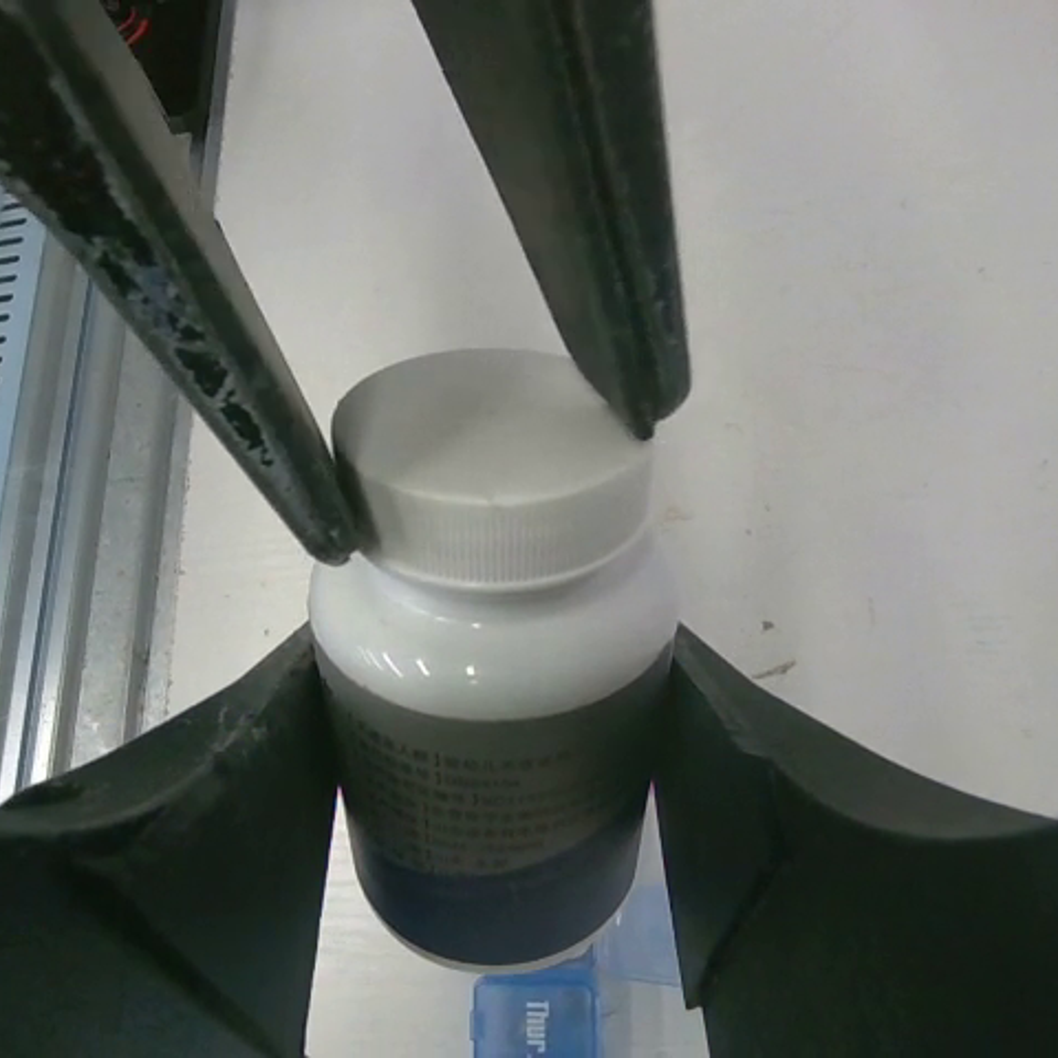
Q: Not the length, the width: how wide is the white bottle seen at (492,640)?
A: 4.4 centimetres
Q: Can you estimate how long the white bottle seen at (492,640) is?
A: 9.3 centimetres
Q: how far away is the white ribbed cap seen at (492,472) from the camera in this shot
A: 9.3 centimetres
Q: Work out how far the white bottle seen at (492,640) is from the camera's viewpoint.
A: 9.8 centimetres
